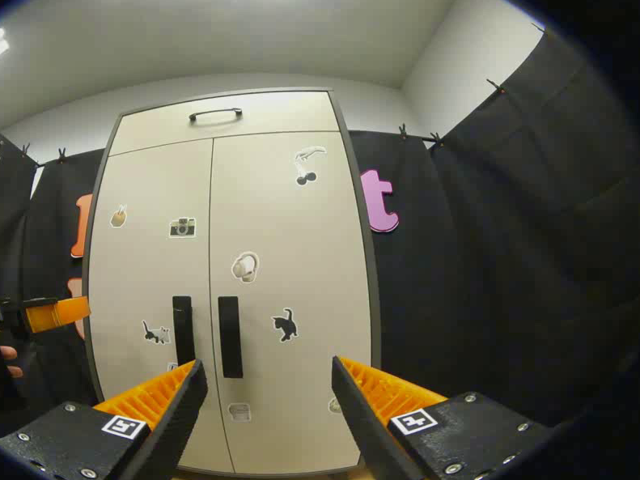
[request] Estimate the camera's range to the surface at (401, 176).
[reply] roughly 102.5 centimetres
[request] what is distance of the surface at (404, 152) to the camera
[reply] roughly 107.3 centimetres
[request] What is the depth value of the surface at (81, 355)?
[reply] roughly 51.6 centimetres
